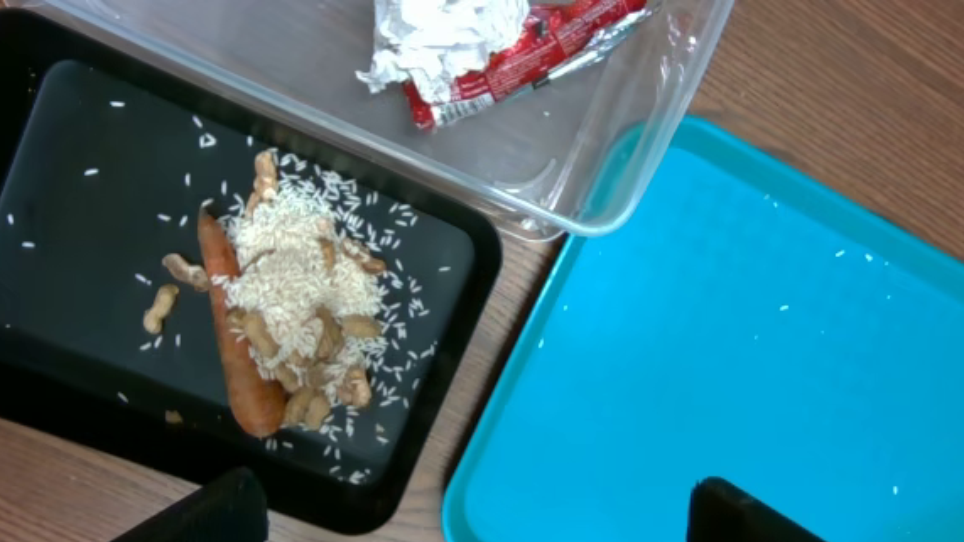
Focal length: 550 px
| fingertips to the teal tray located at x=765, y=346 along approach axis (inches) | 9 |
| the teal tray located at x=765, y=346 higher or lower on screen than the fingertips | higher |
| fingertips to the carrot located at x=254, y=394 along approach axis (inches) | 7 |
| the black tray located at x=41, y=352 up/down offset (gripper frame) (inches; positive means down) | 3 |
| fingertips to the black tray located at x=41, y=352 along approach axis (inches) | 7 |
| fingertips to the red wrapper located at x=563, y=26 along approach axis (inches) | 10 |
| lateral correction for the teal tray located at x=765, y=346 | right |
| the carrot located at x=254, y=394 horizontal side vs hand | left |
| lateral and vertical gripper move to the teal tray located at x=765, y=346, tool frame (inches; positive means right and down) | (7, 4) |
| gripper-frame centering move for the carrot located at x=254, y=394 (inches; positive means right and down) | (-5, 4) |
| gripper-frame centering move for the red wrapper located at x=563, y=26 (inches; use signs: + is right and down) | (2, -3) |
